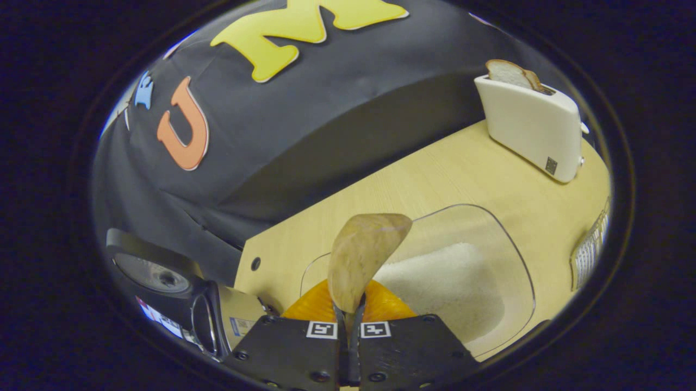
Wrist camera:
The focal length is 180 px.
<question>depth from camera for pixel (322, 207)</question>
<answer>Around 48.2 centimeters.</answer>
<question>From the camera's point of view, which is nearer: pixel (238, 191) or pixel (374, 316)?</question>
<answer>Pixel (374, 316) is closer to the camera.</answer>
<question>between pixel (422, 187) and pixel (480, 237) which is further from camera</question>
<answer>I'd go with pixel (422, 187).</answer>
<question>Is pixel (358, 203) nearer to the point the photo was taken from than pixel (273, 184)?</question>
<answer>Yes</answer>
<question>Q: distance between pixel (238, 191) and pixel (480, 237)?</question>
<answer>Best guess: 64.0 centimeters.</answer>
